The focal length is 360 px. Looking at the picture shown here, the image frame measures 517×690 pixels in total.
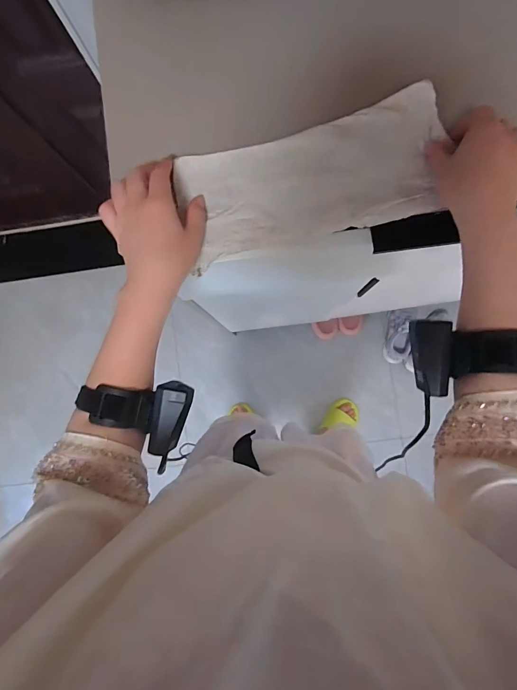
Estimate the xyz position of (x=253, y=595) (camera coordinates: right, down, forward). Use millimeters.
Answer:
(-3, 154, 222)

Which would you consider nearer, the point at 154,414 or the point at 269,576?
the point at 269,576

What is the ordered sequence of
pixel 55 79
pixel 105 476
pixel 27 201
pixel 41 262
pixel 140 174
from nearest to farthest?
pixel 105 476, pixel 140 174, pixel 55 79, pixel 27 201, pixel 41 262

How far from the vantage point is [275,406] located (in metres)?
1.453

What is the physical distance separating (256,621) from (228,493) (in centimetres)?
12.9

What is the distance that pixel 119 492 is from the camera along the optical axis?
32.1cm

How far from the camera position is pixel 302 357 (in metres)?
1.439

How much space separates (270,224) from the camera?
38.9 centimetres

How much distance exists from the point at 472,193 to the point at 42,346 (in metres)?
1.604

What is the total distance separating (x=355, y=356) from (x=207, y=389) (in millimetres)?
590

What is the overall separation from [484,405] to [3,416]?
1704 mm

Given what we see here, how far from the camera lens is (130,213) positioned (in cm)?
35.6

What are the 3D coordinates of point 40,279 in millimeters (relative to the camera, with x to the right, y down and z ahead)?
(-867, -260, 1435)

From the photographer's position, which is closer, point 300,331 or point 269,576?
point 269,576

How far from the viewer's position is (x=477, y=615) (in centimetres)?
21.7

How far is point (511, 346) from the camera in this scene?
29.4 centimetres

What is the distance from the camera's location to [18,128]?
109.1 centimetres

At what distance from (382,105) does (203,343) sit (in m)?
1.047

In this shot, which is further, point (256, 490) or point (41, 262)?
point (41, 262)

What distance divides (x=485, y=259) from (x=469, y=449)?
0.164 metres

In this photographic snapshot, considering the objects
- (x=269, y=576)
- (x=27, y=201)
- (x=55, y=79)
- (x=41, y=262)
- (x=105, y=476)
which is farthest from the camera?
(x=41, y=262)

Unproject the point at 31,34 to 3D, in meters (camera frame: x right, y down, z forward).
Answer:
(-0.468, -0.637, 0.742)

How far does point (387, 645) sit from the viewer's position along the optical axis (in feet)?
0.650
